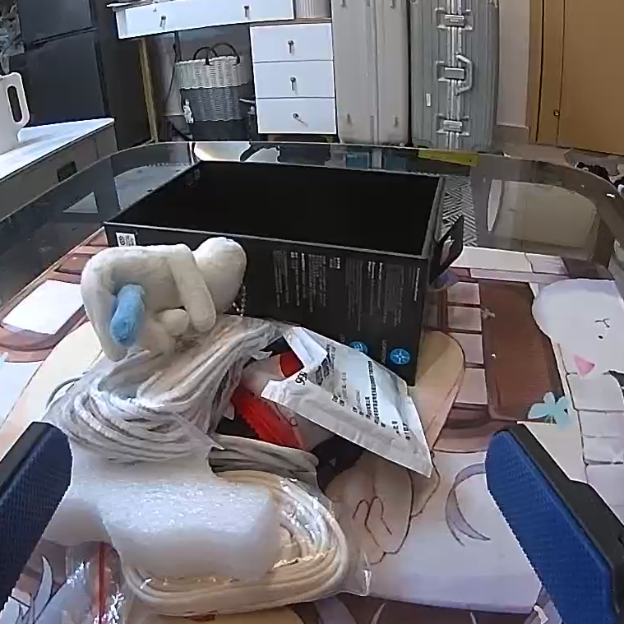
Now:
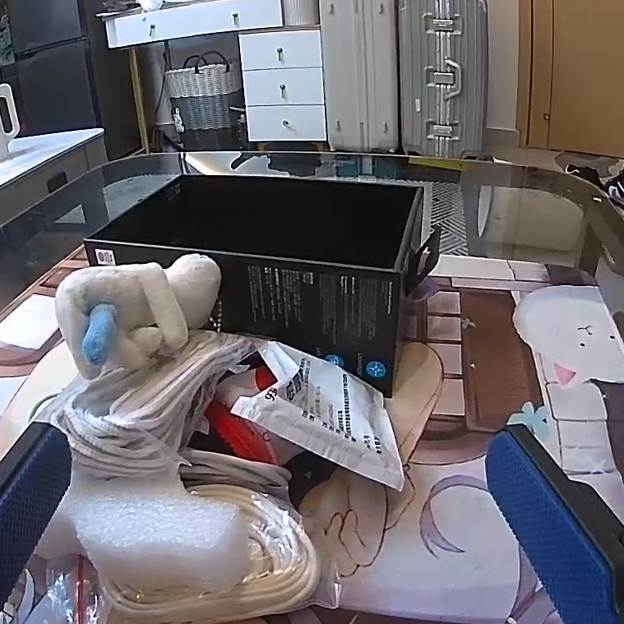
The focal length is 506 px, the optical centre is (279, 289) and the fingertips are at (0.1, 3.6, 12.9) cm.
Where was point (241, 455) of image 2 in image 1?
[268, 440]
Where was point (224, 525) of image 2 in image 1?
[256, 510]
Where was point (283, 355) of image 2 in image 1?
[309, 340]
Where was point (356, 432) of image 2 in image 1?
[384, 418]
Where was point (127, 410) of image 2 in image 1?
[156, 393]
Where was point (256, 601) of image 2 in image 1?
[284, 589]
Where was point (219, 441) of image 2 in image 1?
[244, 427]
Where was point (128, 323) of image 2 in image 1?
[155, 305]
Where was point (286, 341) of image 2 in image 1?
[311, 327]
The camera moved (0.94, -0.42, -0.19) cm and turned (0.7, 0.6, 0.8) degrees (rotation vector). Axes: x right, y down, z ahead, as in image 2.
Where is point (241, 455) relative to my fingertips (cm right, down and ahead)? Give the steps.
Same point in image 1: (268, 440)
Lens distortion: small
With the camera's turn undone = (268, 440) rotated by (-0.7, -0.6, -0.8) degrees = (265, 447)
Shift in x = 265 − 241 = 24 px
Pixels from centre = 265 − 279 = -14 px
Depth = (focal length × move right − pixels from centre × move ahead) ÷ shift = (506 × 0.94 − (-14) × (-0.19)) ÷ 24 = (475.64 − 2.66) ÷ 24 = 472.98 ÷ 24 = 19.7 cm
Right of the camera ≈ -1.5 cm
Down from the camera ≈ 6.7 cm
From the fingertips = (right, down, depth) − fingertips = (-1.5, 6.7, 19.7) − (0.1, 3.6, 12.9) = (-1.6, 3.1, 6.8) cm
Between the fingers? no
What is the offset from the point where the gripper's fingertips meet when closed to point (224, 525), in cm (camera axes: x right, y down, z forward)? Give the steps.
Same point in image 1: (256, 510)
Lens distortion: too large to triangulate
Depth by eye ≈ 14.0 cm
Right of the camera ≈ -1.7 cm
Down from the camera ≈ 7.1 cm
From the fingertips = (right, down, depth) − fingertips = (-1.7, 7.1, 14.0) − (0.1, 3.6, 12.9) = (-1.8, 3.5, 1.1) cm
Between the fingers? no
